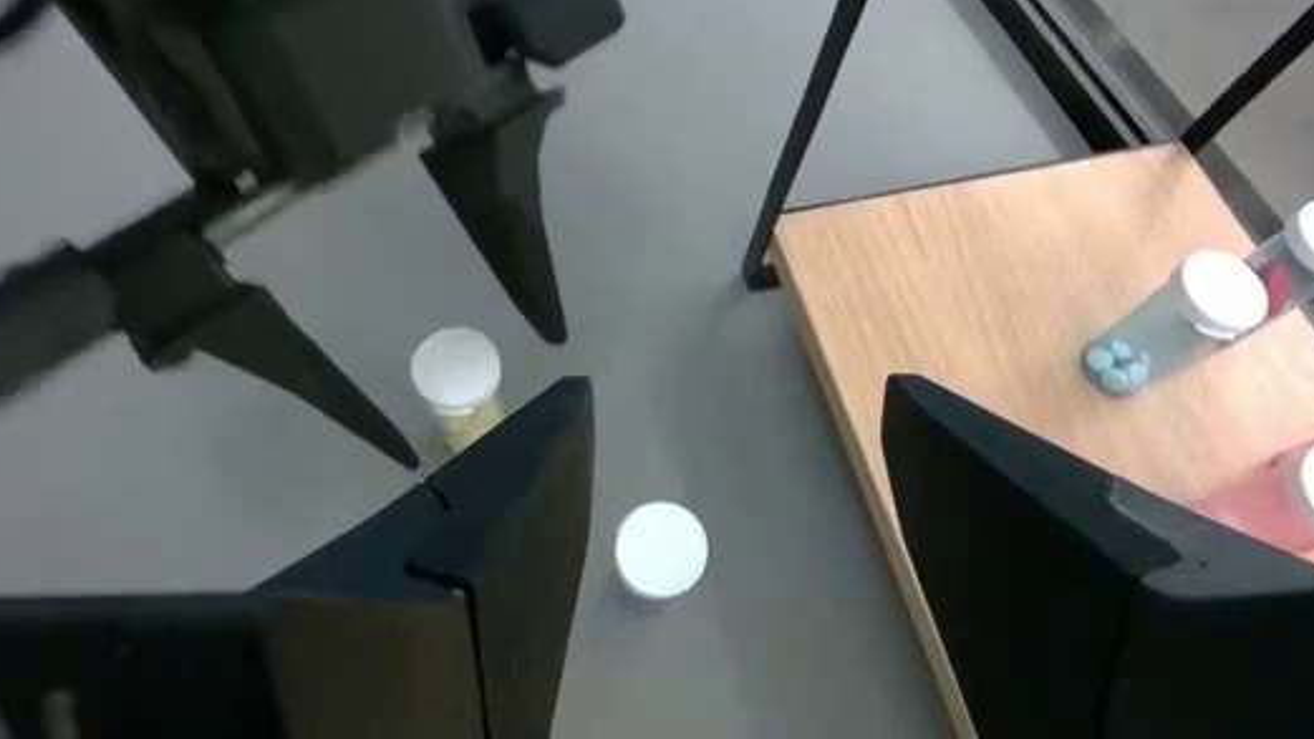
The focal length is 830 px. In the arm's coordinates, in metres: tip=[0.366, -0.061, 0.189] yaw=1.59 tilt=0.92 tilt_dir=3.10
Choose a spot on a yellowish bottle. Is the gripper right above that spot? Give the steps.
Yellowish bottle: pixel (457, 379)
Spot straight below the gripper: (668, 647)
Error right in the image ≈ -0.071 m
Error up in the image ≈ 0.068 m
Image right, in the arm's axes = (cos(yaw), sin(yaw)) = (cos(1.59), sin(1.59)) = (-0.019, 1.000)
Image up, in the arm's axes = (-sin(yaw), cos(yaw)) = (-1.000, -0.019)
Move = error right × image right + error up × image up = -0.071 × (-0.019, 1.000) + 0.068 × (-1.000, -0.019) = (-0.067, -0.072) m
New position = tip + move = (0.366, -0.061) + (-0.067, -0.072) = (0.299, -0.133) m
Distance to move = √((-0.067)² + (-0.072)²) = 0.098 m
Lined up (within 0.02 m)? 0.098 ≥ 0.02, so no
